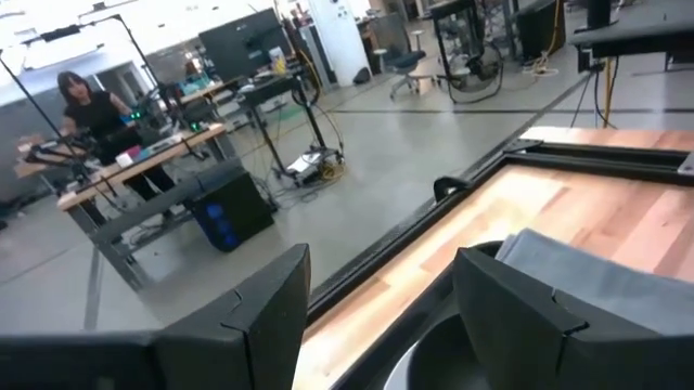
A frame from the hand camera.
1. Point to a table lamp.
table lamp not found
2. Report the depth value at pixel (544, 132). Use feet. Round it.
3 feet
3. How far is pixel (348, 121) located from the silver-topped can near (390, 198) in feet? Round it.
not in view
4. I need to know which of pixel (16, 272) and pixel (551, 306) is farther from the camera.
pixel (16, 272)
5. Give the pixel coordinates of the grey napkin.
(606, 287)
